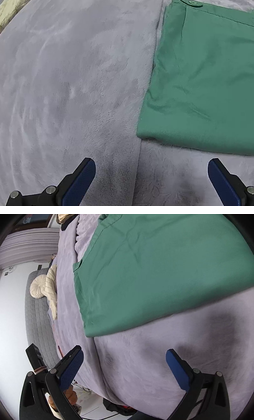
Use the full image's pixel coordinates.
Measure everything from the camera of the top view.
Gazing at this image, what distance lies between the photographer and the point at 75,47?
214 mm

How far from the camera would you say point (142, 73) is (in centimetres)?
20.2

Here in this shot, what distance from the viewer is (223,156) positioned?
156 millimetres

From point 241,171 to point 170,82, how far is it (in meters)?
0.164

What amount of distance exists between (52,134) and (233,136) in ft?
0.796

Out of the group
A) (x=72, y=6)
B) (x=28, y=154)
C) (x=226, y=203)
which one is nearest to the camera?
(x=226, y=203)

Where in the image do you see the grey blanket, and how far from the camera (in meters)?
[60, 89], 0.199 meters

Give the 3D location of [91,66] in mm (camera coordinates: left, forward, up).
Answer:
(51, 204, 53)

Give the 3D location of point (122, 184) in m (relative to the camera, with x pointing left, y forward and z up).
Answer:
(0.008, 0.156, -0.096)

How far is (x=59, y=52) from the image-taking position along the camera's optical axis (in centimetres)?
21.7

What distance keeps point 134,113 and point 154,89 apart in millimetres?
39

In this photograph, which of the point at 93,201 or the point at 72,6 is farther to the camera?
the point at 72,6

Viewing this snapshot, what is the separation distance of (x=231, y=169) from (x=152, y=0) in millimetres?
326

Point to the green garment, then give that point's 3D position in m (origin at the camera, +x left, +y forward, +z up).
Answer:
(238, 89), at (-0.157, 0.167, 0.024)

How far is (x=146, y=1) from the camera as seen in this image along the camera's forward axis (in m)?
0.236

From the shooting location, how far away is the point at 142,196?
16.1cm

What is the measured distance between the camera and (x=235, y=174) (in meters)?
0.143

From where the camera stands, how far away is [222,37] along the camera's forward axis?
0.629 ft

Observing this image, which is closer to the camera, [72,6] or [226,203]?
[226,203]
